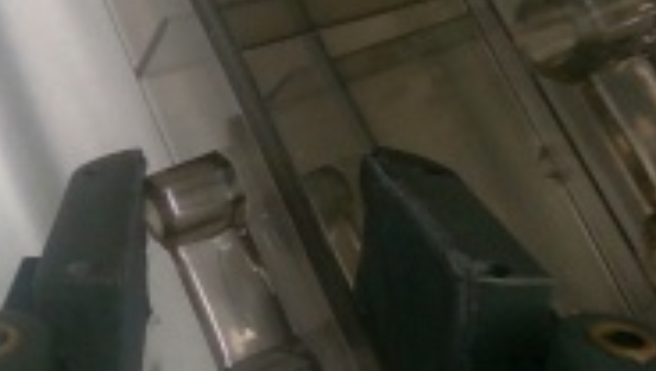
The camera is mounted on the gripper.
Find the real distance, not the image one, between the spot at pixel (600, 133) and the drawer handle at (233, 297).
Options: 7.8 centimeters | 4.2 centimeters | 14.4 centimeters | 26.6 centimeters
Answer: 4.2 centimeters
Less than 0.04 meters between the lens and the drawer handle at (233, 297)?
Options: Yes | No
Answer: No
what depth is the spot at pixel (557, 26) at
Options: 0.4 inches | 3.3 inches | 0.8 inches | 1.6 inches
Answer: 3.3 inches
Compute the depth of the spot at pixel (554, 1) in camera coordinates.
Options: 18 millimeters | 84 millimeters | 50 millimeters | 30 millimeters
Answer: 84 millimeters
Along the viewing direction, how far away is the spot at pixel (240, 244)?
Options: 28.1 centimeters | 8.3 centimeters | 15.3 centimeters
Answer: 8.3 centimeters
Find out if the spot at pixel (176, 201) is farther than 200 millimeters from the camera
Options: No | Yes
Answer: No
